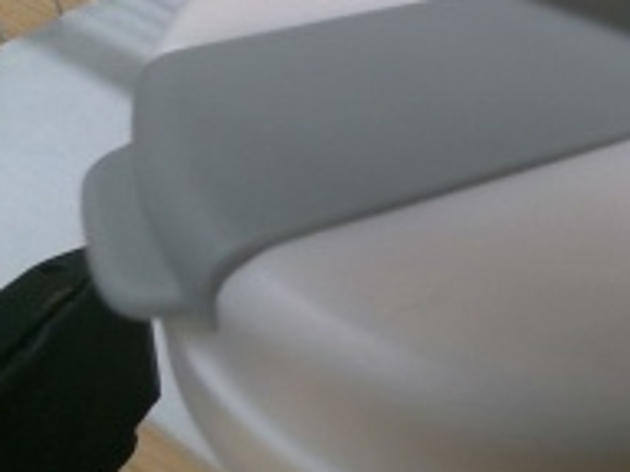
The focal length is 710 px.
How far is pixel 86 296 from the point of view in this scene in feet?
0.241

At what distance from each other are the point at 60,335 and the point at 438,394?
0.042 m

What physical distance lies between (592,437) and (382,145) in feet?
0.077

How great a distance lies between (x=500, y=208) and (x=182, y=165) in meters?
0.021

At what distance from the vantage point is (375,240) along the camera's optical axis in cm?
4.5

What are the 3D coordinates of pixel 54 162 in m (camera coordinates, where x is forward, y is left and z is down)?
(0.227, 0.076, -0.022)

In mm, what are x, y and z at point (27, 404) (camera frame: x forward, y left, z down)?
(67, 24, 14)

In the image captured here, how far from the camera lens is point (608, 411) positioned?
1.53 inches

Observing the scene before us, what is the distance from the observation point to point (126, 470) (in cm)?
17.9

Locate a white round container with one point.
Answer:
(598, 286)

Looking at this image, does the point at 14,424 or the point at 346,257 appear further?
the point at 14,424

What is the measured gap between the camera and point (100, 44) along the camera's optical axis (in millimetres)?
266

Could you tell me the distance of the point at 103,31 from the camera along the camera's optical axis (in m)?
0.271

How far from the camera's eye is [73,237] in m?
0.207

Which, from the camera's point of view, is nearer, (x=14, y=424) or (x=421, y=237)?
(x=421, y=237)

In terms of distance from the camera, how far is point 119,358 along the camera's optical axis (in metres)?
0.080
